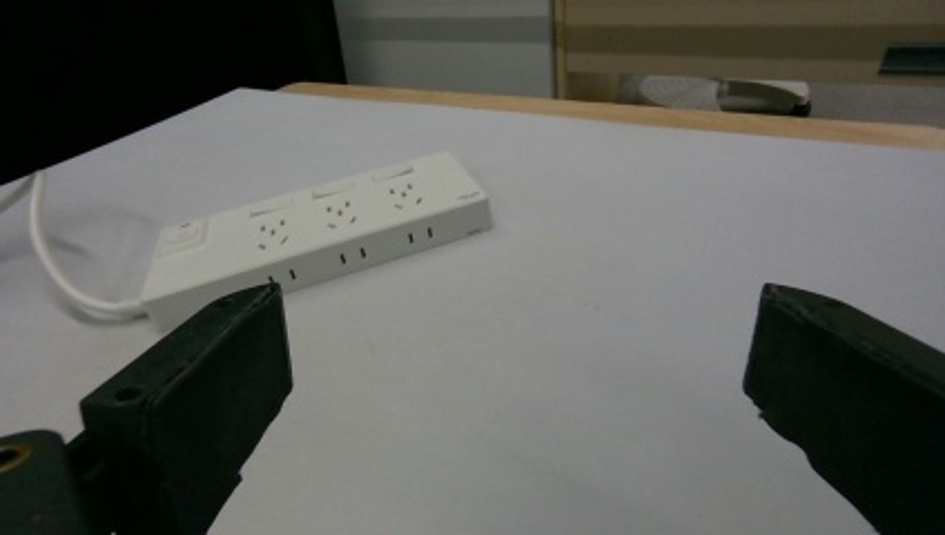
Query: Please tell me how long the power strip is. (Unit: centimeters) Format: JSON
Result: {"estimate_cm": 20.9}
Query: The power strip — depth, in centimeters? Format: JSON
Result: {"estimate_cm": 30.2}
